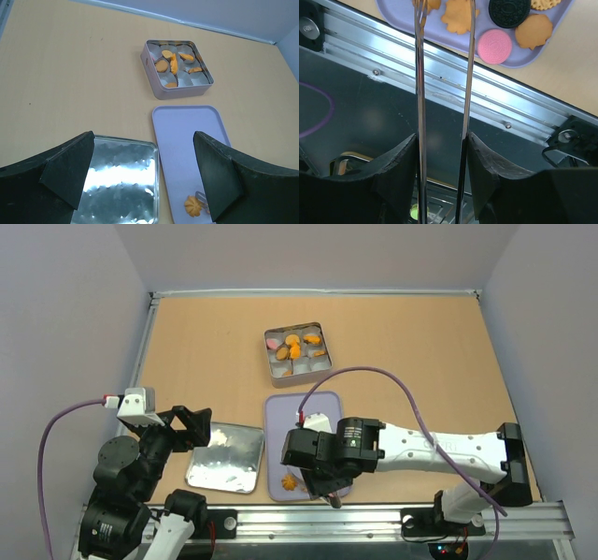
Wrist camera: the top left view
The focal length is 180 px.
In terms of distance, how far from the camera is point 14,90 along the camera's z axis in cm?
41.2

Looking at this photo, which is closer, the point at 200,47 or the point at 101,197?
the point at 101,197

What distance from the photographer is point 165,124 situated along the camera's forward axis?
0.49 metres

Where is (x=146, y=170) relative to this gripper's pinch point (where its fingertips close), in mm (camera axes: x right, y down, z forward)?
(-5, 114, 270)

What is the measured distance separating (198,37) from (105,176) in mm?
628

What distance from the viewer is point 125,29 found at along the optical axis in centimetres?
61.8

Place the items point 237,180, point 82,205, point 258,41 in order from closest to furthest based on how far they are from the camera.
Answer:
point 237,180
point 82,205
point 258,41

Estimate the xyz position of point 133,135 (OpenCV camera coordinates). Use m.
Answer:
(-0.043, 0.051, 0.452)

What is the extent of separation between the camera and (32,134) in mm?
382

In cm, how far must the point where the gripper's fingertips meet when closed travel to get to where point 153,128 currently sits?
32.8

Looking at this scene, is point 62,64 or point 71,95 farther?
point 62,64

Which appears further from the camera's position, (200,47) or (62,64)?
(200,47)

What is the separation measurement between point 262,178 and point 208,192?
64mm

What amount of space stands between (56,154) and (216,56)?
724 millimetres

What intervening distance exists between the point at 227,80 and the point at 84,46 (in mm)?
494

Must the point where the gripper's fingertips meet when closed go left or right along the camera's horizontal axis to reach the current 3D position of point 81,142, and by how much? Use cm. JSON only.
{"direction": "left", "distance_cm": 4.1}

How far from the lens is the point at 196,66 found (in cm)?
59.1

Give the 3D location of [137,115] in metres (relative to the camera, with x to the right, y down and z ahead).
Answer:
(-0.035, 0.002, 0.480)

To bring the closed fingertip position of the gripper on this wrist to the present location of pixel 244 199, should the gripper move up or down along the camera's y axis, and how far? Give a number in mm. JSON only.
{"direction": "down", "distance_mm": 18}

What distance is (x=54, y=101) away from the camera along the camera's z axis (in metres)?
0.43

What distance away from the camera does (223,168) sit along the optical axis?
0.09 metres

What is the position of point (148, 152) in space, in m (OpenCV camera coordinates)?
(-0.007, 0.090, 0.441)

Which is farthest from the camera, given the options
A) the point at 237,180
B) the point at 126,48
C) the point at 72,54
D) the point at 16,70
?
the point at 126,48

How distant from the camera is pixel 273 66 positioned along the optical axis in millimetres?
798

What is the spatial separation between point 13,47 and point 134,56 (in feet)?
1.04

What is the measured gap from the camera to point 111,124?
1.464 feet

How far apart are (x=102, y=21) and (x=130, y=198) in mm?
547
